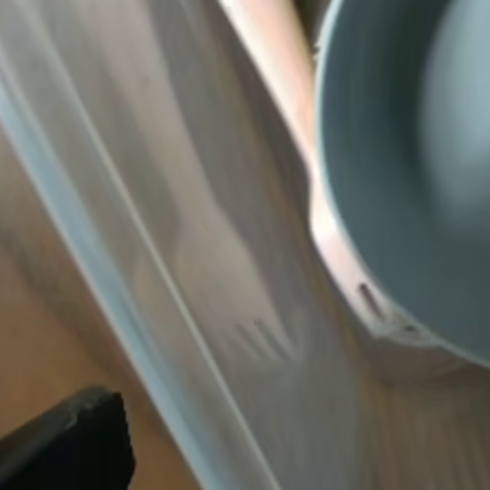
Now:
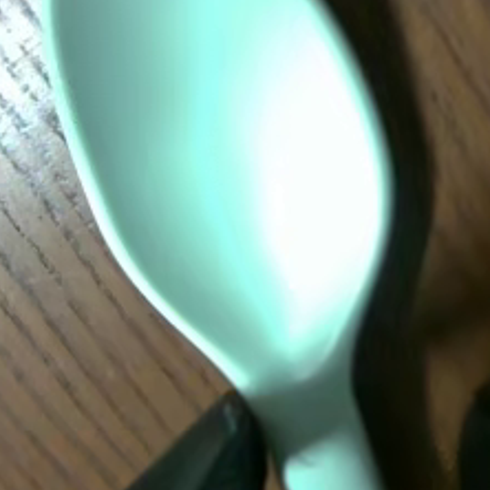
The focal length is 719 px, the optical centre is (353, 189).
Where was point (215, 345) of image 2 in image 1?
out of view
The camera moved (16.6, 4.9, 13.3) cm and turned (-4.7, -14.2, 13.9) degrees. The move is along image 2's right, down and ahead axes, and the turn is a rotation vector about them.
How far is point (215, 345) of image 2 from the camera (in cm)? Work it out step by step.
Same point in image 1: out of view, so can't triangulate
Estimated depth ≈ 8.9 cm
